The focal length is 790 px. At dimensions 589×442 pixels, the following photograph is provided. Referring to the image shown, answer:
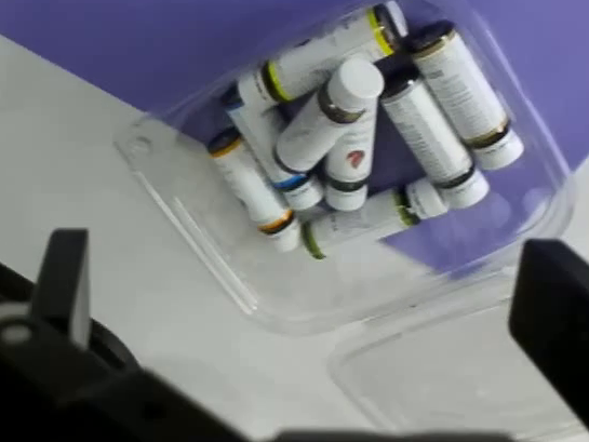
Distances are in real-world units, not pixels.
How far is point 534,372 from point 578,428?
4.9 cm

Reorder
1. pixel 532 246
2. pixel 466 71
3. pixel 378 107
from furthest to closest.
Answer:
pixel 378 107 > pixel 466 71 > pixel 532 246

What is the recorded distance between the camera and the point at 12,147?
0.49m

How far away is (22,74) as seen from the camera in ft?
1.51

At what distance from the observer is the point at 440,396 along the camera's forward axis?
54.2 cm

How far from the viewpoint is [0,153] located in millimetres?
494

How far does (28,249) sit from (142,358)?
0.375 ft

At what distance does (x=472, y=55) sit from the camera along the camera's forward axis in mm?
406

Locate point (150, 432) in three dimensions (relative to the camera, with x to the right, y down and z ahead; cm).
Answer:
(-1.6, 2.4, 8.8)

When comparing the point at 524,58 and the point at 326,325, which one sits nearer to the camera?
the point at 524,58

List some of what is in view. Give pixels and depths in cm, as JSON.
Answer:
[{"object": "tray", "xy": [406, 257], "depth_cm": 48.3}]

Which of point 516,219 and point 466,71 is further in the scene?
point 516,219

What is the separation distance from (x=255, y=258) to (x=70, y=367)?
1.302 feet

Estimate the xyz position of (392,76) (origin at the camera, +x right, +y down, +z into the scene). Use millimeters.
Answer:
(49, -75, 418)

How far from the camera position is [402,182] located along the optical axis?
453 mm

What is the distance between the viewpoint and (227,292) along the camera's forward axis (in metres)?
0.50

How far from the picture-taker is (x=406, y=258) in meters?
0.48

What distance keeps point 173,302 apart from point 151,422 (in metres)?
0.45
